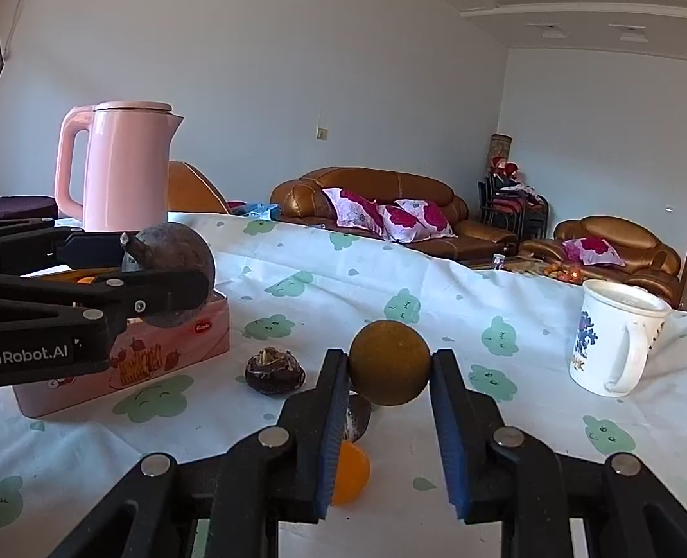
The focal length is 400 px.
The point at 474,52 lies at roughly 3.79 m from the camera.
Relative to the camera, the point at 653,196 sits at a depth of 3.04 m.
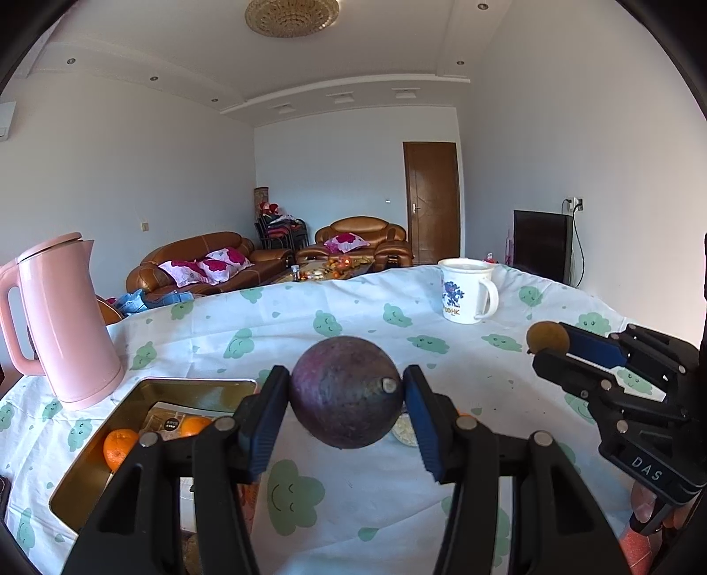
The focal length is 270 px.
The point at 355,158 lies at roughly 3.97 m from the camera.
Relative to the camera, the point at 351,461 sits at a depth of 0.19 m.
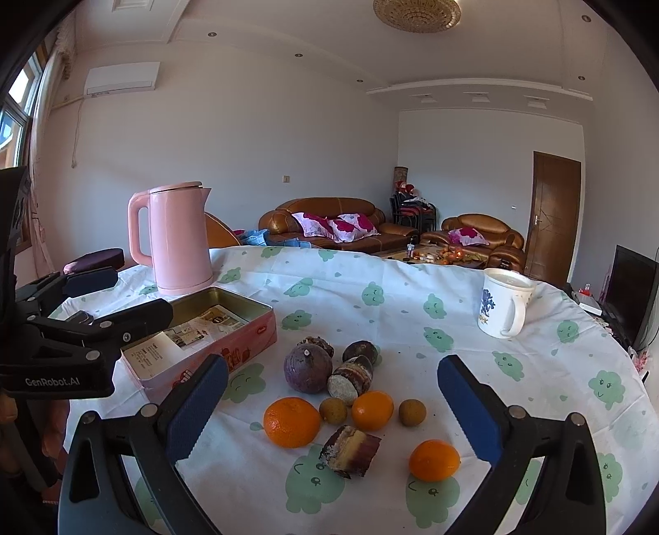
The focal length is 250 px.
The point at 148,170 lies at roughly 1.78 m from the camera.
Relative to the camera, the point at 156,254 sits at a depth of 0.44 m.
